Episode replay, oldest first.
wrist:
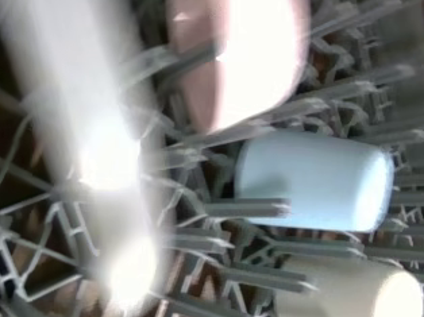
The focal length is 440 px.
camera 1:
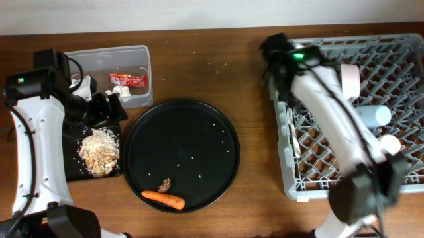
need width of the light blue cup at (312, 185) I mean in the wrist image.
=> 0.065 metres.
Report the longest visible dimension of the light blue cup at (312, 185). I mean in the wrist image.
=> 0.104 metres.
